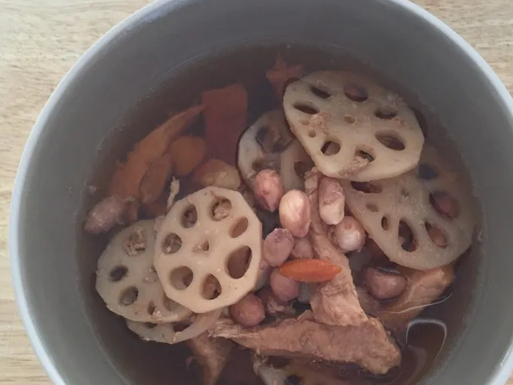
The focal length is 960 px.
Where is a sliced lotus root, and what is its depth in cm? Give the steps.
Pixel: (353, 126)
Edges: (285, 92), (417, 159)
Apparent span = √((417 − 285)² + (159 − 92)²) = 148 px
True span ≈ 5.2 cm
Distance from the camera = focal length × true span ÷ apparent span = 960 × 5.2 ÷ 148 = 33.7 cm
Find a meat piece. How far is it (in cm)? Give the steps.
Pixel: (319, 341)
Edges: (210, 331), (400, 352)
Apparent span = √((400 − 210)² + (352 − 331)²) = 191 px
True span ≈ 6.7 cm
Distance from the camera = focal length × true span ÷ apparent span = 960 × 6.7 ÷ 191 = 33.7 cm
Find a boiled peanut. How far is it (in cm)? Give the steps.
Pixel: (295, 213)
Edges: (291, 189), (299, 237)
Apparent span = √((299 − 291)² + (237 − 189)²) = 49 px
True span ≈ 1.6 cm
Distance from the camera = focal length × true span ÷ apparent span = 960 × 1.6 ÷ 49 = 31.3 cm
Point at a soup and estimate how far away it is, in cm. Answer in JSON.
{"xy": [277, 246], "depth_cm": 32.5}
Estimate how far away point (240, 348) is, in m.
0.348
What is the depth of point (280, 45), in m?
0.355
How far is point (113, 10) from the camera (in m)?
0.387
